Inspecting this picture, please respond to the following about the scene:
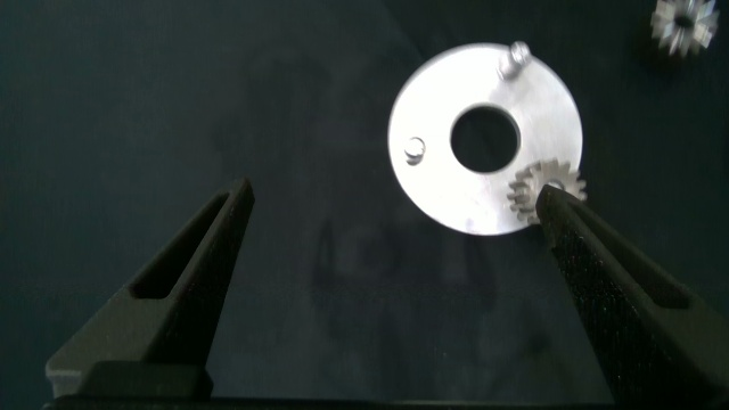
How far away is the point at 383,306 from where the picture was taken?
0.265m

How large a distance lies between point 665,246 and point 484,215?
0.128m

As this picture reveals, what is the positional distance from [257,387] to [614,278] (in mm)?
256

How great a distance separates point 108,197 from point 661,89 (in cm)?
41.3

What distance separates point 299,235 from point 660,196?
25.7 centimetres

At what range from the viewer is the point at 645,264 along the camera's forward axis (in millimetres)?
89

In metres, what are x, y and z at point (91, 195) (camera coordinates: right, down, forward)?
(-0.208, -0.007, 0.280)

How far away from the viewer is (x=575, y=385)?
0.838ft

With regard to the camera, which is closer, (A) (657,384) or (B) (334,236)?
(A) (657,384)

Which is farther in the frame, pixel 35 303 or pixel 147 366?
pixel 35 303

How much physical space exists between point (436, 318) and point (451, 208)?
0.078m

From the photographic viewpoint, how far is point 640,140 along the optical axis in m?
0.259

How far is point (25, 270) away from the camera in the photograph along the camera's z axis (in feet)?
0.921

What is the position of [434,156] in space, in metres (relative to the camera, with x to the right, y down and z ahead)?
(0.049, -0.034, 0.261)

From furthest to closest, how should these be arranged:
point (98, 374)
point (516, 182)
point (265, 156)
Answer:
point (265, 156)
point (516, 182)
point (98, 374)

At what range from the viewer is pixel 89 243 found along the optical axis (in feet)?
0.913

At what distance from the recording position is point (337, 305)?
0.875ft

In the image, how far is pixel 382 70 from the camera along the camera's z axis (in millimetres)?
270

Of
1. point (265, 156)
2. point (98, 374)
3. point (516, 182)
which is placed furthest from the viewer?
point (265, 156)

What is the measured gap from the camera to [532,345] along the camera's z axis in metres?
0.258

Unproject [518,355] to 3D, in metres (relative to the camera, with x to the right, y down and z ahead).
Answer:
(0.109, 0.106, 0.258)

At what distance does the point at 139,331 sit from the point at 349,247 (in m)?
0.201
